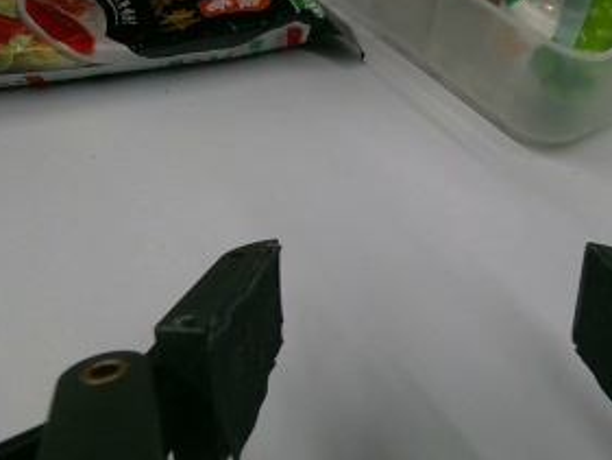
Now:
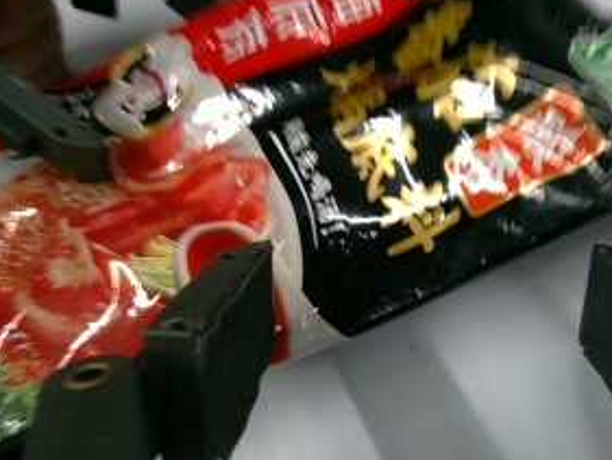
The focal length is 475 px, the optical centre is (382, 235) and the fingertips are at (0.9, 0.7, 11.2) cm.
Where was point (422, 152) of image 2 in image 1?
out of view
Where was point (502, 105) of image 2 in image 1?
out of view
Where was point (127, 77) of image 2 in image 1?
out of view
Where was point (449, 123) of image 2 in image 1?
out of view
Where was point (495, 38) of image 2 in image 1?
out of view
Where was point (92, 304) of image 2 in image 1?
out of view
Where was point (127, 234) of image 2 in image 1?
out of view
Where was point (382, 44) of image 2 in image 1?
out of view
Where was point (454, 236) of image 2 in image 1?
[196, 25]
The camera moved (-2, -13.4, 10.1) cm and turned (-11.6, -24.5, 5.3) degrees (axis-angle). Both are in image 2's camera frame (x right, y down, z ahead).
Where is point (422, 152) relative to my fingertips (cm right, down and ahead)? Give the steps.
In image 1: out of view, so can't triangulate
Estimated depth ≈ 11.8 cm
Right of the camera = (x - centre x) * depth / focal length = (422 - 382) * 11.8 / 475 = 1.0 cm
Down from the camera = (y - centre y) * depth / focal length = (152 - 235) * 11.8 / 475 = -2.1 cm
From the fingertips = (right, down, depth) - fingertips = (1.0, -2.1, 11.8) - (0.9, 0.7, 11.2) = (0.1, -2.8, 0.6) cm
Would the fingertips close on that exact spot? no
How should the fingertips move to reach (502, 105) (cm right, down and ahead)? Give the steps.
In image 1: out of view, so can't triangulate
Estimated depth ≈ 11.3 cm
Right of the camera = (x - centre x) * depth / focal length = (502 - 382) * 11.3 / 475 = 2.9 cm
Down from the camera = (y - centre y) * depth / focal length = (105 - 235) * 11.3 / 475 = -3.1 cm
From the fingertips = (right, down, depth) - fingertips = (2.9, -3.1, 11.3) - (0.9, 0.7, 11.2) = (2.0, -3.8, 0.1) cm
Would the fingertips close on that exact spot? no
